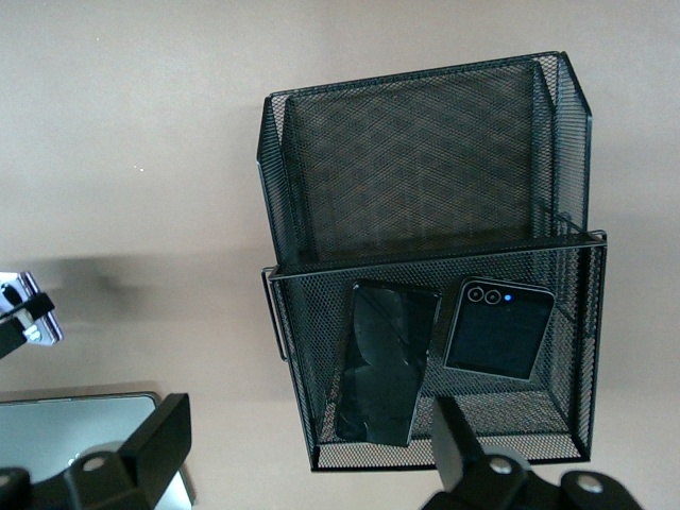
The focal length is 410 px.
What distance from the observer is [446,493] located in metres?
0.089

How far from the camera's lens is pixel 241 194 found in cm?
45.5

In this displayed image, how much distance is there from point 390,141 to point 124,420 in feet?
1.696

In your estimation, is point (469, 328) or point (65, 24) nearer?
point (469, 328)

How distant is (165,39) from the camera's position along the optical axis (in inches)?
16.13

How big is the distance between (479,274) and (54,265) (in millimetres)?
500

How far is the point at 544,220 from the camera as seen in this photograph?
0.398 metres

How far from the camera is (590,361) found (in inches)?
12.92

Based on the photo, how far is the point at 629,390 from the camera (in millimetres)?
492

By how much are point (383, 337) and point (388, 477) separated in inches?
13.07

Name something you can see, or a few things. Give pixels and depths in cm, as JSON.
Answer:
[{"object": "long slim black phone", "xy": [385, 362], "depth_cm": 34.9}, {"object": "basket", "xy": [425, 159], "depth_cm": 42.3}, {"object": "small squarish black phone", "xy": [498, 330], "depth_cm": 32.7}]

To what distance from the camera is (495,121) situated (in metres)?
0.404

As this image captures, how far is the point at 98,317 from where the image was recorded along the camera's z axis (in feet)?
1.726

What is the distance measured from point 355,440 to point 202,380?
25.7cm

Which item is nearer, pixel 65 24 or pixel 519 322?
pixel 519 322

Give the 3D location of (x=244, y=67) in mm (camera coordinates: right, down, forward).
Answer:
(-98, -191, 411)

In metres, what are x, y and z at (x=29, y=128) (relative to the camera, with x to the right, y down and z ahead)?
(-0.348, -0.143, 0.452)

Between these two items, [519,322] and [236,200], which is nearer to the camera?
[519,322]
